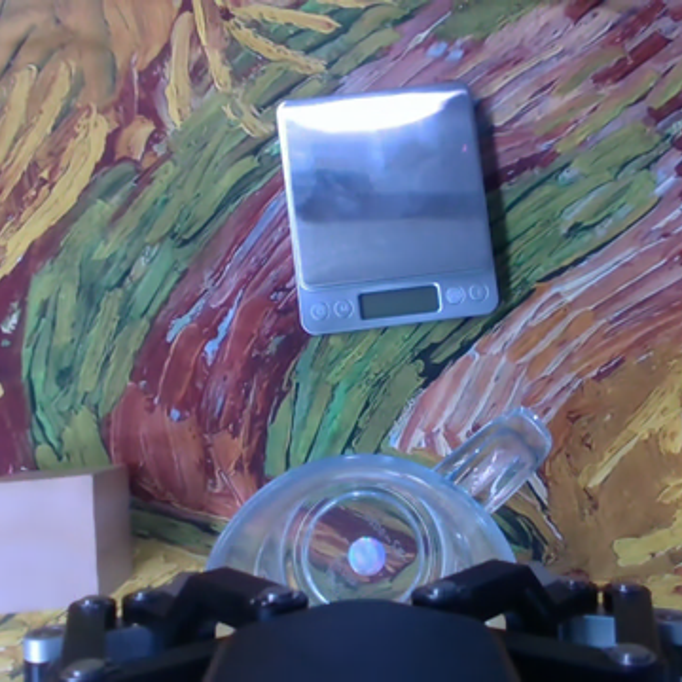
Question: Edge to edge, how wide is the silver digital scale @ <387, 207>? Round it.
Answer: Approximately 10 cm

